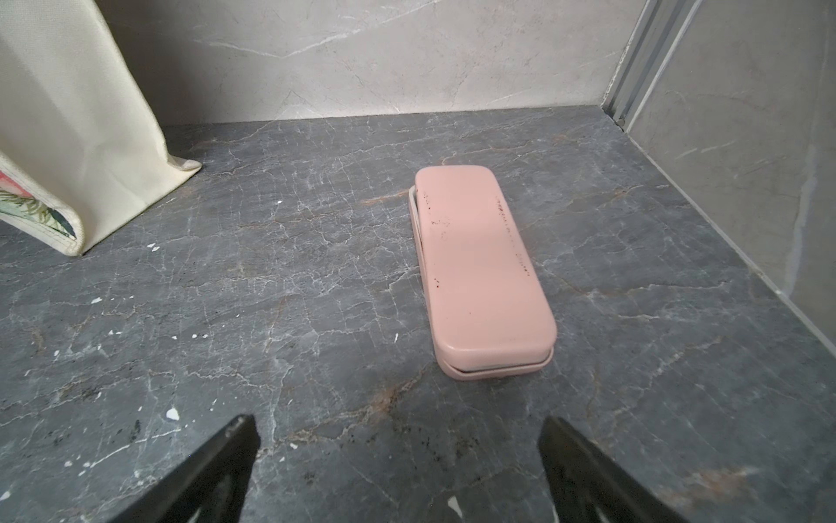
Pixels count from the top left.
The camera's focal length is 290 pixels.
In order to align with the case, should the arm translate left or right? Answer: right
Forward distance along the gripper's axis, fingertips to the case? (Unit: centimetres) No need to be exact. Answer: 11 centimetres
